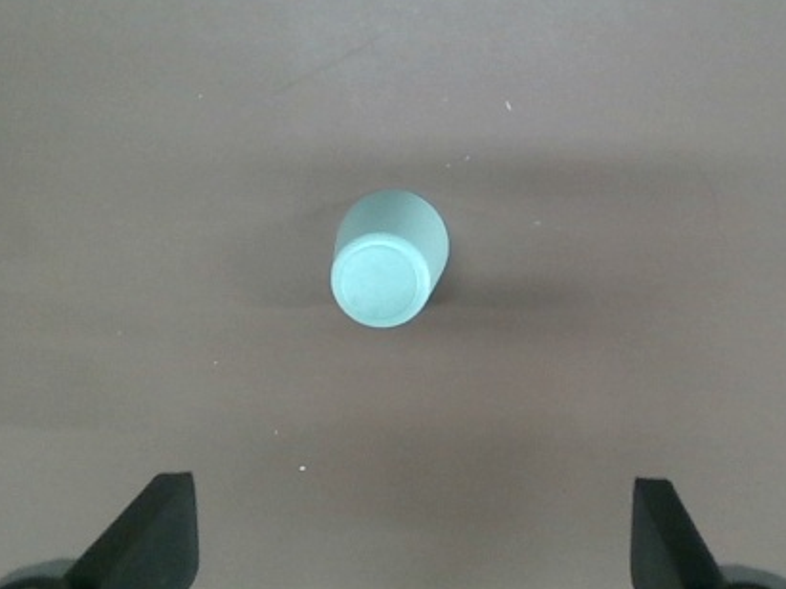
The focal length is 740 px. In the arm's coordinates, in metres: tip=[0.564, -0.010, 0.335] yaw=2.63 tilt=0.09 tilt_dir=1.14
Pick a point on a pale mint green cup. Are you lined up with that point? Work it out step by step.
Pale mint green cup: pixel (393, 243)
Spot straight below the gripper: (446, 213)
Error right in the picture ≈ -0.029 m
Error up in the picture ≈ 0.000 m
Picture right, in the arm's axes = (cos(yaw), sin(yaw)) = (cos(2.63), sin(2.63)) = (-0.872, 0.490)
Picture up, in the arm's axes = (-sin(yaw), cos(yaw)) = (-0.490, -0.872)
Move = error right × picture right + error up × picture up = -0.029 × (-0.872, 0.490) + 0.000 × (-0.490, -0.872) = (0.025, -0.014) m
Target = tip + move = (0.564, -0.010) + (0.025, -0.014) = (0.589, -0.024) m
Length of the move = √(0.025² + (-0.014)²) = 0.029 m
Lined up (within 0.02 m)? 0.029 ≥ 0.02, so no
